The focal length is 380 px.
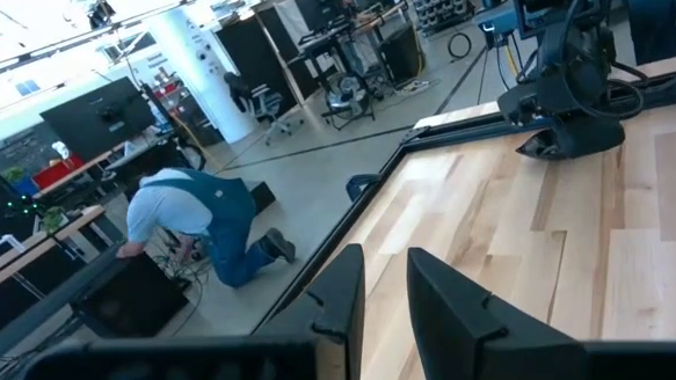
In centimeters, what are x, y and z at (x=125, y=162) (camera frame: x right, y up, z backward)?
(-173.7, 22.3, -313.9)

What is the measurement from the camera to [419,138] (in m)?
0.867

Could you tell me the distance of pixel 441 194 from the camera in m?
0.643

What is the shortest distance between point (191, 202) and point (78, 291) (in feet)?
3.377

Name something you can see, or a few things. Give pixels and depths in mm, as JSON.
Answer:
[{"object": "person", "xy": [200, 221], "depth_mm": 2156}]

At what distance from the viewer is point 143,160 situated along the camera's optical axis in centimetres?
321.1

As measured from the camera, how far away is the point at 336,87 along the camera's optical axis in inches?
186.77

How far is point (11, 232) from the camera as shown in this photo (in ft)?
8.575

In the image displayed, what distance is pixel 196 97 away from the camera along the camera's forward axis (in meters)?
5.606

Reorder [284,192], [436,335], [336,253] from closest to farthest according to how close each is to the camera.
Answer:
[436,335]
[336,253]
[284,192]

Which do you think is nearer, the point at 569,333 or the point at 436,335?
the point at 436,335

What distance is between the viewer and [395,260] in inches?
21.69

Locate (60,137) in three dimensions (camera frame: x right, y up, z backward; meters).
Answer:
(-1.937, 0.369, -2.692)

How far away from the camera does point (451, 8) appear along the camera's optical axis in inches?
203.62

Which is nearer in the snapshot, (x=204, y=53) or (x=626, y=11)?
(x=626, y=11)

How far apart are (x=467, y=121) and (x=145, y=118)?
2.944 metres

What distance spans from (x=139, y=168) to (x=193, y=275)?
1.016 m

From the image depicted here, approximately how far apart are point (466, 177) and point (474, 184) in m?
0.037
